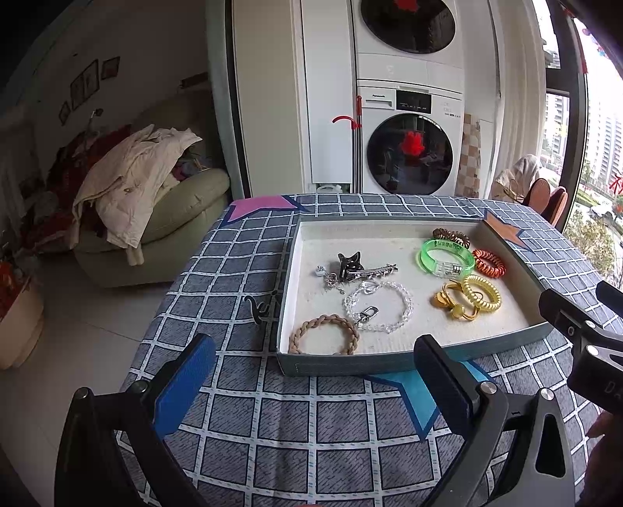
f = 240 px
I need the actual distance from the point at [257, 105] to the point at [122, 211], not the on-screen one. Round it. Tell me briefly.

The point at [257, 105] and the point at [122, 211] sit about 0.71 m from each other.

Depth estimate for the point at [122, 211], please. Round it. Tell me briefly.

From where the picture was taken, the point at [122, 211] is about 0.71 m away.

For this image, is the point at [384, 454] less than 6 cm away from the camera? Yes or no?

No.

